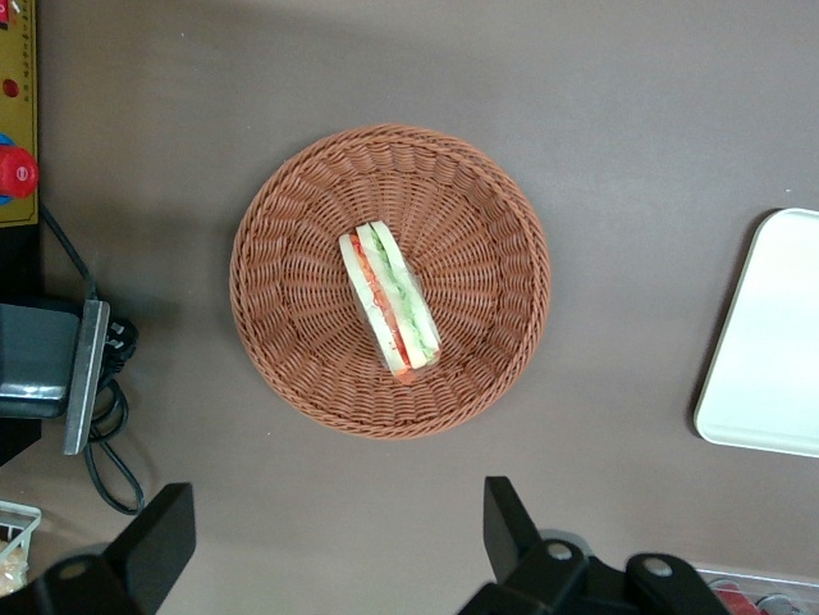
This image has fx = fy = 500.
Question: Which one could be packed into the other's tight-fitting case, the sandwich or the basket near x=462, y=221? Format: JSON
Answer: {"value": "the sandwich"}

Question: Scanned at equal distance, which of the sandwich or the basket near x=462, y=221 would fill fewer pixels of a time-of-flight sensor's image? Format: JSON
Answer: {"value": "the sandwich"}

